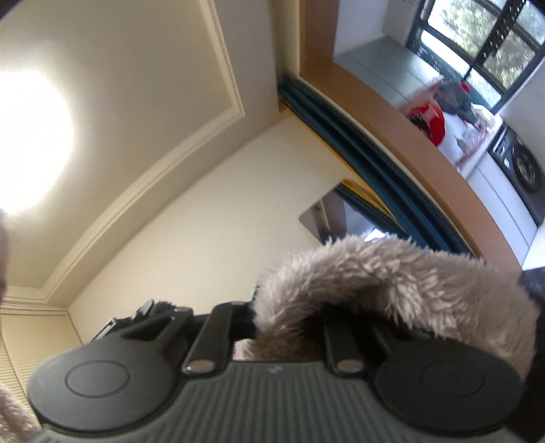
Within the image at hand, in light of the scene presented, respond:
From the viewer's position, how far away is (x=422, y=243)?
1.40 m

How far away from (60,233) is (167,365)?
203.9 cm

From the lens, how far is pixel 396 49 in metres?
1.56

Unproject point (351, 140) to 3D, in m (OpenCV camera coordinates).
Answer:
(0.487, -0.594, 1.469)

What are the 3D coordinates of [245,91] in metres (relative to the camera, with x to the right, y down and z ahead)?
(-0.199, -0.980, 1.526)

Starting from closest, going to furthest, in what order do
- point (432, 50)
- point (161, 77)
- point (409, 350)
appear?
1. point (409, 350)
2. point (161, 77)
3. point (432, 50)

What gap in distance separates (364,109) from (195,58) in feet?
3.59

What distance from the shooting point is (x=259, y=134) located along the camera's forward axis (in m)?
1.94

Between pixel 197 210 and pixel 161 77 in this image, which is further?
pixel 197 210

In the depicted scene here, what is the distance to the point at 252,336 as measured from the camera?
88 millimetres

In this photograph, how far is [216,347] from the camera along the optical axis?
0.06 meters

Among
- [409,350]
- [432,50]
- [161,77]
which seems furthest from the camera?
[432,50]

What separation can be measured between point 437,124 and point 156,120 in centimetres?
187.9

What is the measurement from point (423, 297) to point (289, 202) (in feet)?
5.67

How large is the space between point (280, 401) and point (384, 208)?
1707mm

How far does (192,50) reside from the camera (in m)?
1.11

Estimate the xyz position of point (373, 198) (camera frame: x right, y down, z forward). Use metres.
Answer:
(0.679, -0.240, 1.617)

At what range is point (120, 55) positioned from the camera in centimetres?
84.5

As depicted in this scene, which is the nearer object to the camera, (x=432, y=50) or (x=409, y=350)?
(x=409, y=350)

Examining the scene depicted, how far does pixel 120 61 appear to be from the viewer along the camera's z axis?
873mm

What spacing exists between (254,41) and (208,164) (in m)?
1.00

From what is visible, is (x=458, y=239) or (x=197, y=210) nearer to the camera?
(x=458, y=239)

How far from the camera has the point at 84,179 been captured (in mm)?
1252
